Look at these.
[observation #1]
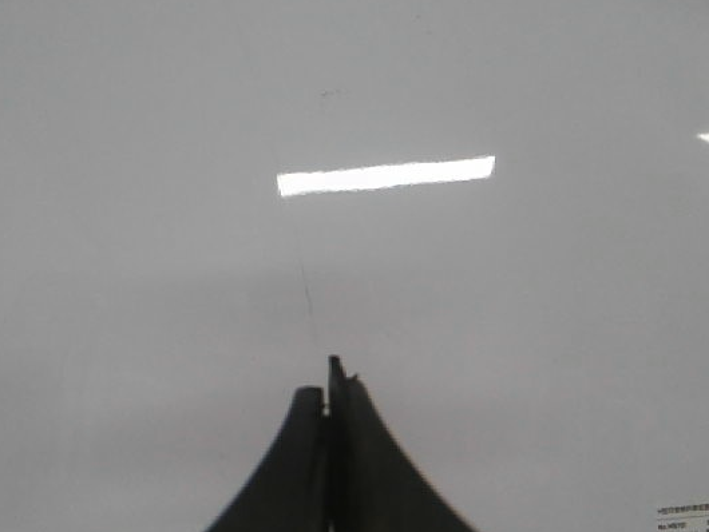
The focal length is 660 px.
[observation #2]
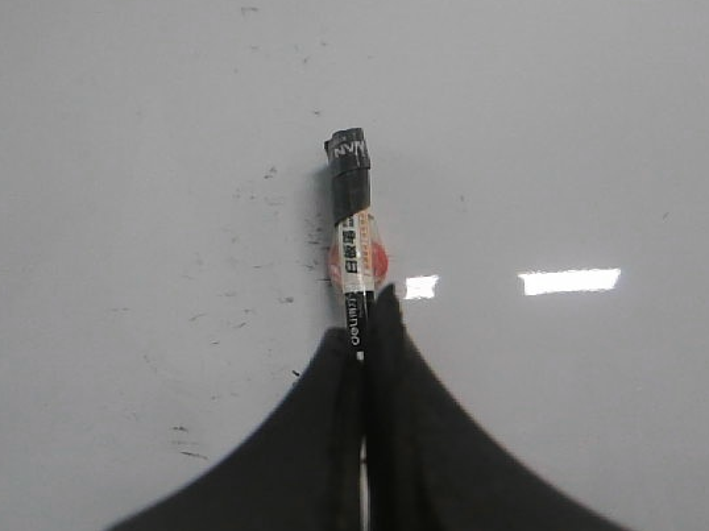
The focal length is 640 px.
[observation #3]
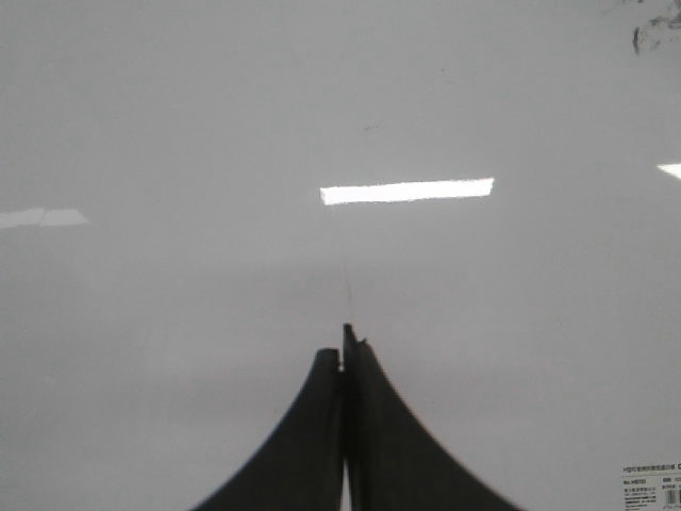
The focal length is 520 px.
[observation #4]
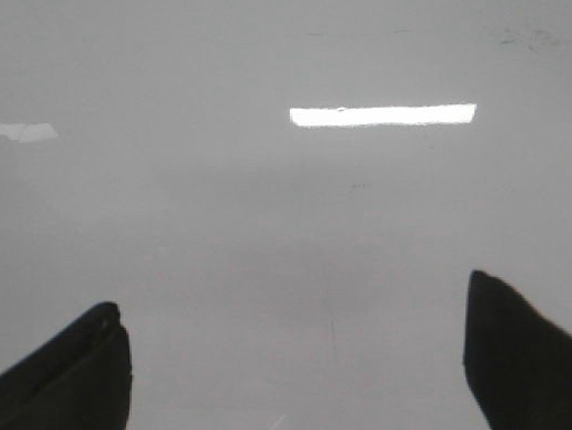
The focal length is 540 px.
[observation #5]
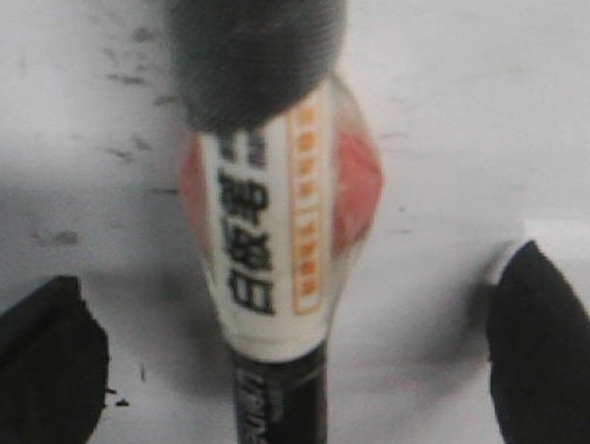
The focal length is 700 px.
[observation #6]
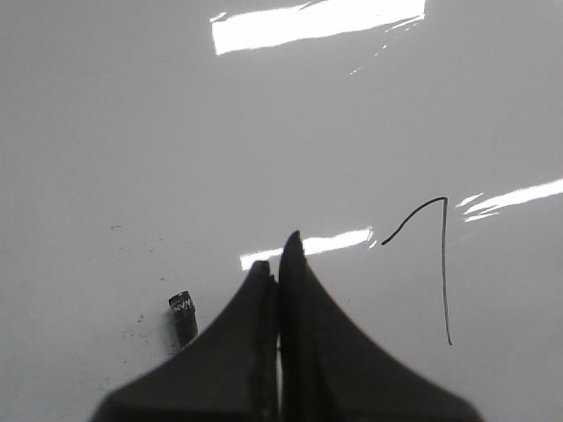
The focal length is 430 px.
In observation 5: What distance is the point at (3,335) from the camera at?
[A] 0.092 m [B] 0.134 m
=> [A]
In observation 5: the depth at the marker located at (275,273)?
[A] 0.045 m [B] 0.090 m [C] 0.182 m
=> [B]
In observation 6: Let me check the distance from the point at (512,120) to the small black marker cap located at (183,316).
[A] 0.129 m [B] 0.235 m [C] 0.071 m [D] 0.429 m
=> [D]
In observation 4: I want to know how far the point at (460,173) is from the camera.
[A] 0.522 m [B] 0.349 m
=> [B]
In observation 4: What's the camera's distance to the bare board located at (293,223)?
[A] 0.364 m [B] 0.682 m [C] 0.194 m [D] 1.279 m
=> [A]
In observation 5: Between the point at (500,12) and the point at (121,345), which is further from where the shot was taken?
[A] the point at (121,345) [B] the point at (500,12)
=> [A]
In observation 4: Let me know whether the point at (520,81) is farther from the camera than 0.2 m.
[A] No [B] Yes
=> [B]
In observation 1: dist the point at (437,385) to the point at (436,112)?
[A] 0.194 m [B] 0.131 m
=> [B]
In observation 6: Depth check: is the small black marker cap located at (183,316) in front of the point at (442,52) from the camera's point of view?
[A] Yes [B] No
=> [A]
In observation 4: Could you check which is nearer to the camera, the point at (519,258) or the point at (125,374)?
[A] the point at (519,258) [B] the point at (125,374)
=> [B]
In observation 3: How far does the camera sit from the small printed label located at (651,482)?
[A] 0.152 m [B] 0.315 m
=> [B]
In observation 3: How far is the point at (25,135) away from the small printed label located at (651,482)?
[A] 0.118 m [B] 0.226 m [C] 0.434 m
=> [C]
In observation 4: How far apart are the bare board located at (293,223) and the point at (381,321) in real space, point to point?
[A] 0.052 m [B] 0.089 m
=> [B]
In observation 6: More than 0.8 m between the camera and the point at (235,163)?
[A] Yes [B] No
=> [B]
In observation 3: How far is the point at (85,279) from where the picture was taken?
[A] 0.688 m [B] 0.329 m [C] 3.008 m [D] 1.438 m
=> [B]
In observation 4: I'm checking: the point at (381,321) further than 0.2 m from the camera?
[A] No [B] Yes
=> [B]
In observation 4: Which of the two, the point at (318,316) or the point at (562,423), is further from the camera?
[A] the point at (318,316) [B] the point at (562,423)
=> [A]
